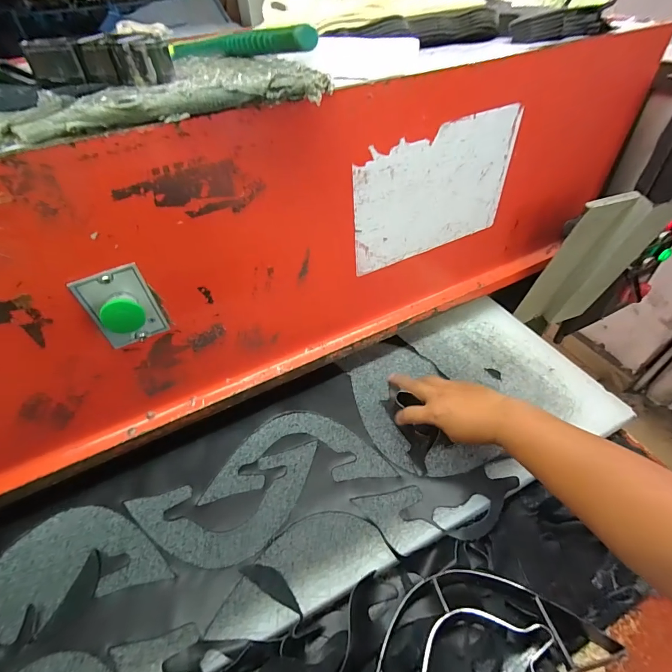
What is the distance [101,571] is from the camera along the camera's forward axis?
414 mm

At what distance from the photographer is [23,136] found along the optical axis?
0.275m

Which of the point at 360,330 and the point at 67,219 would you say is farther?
the point at 360,330

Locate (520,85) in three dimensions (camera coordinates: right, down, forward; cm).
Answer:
(22.1, -30.0, 43.2)

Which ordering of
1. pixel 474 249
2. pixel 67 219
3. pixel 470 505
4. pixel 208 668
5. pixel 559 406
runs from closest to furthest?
1. pixel 67 219
2. pixel 208 668
3. pixel 470 505
4. pixel 559 406
5. pixel 474 249

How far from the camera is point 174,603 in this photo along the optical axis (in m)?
0.393

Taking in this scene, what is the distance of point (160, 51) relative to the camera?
1.072ft

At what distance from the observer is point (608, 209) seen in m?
0.528

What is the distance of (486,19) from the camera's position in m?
0.456

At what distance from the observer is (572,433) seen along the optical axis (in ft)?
1.169

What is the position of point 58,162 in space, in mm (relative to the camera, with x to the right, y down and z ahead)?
(-215, -135, 280)

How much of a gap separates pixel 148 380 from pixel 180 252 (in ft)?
0.583

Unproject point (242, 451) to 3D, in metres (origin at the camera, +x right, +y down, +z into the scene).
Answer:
(-0.134, 0.165, 0.514)

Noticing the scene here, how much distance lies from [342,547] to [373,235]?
0.386 meters

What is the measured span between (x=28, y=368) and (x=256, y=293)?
24.3cm

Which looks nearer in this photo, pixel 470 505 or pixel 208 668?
pixel 208 668

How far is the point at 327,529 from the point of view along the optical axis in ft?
1.441

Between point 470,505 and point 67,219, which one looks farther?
point 470,505

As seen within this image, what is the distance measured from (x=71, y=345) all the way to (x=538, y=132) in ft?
2.058

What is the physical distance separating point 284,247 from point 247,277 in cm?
5.5

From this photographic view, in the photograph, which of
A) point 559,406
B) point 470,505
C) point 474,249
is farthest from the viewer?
point 474,249

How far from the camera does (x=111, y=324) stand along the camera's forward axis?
36.5 cm

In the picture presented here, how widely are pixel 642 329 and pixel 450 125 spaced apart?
166.1 centimetres
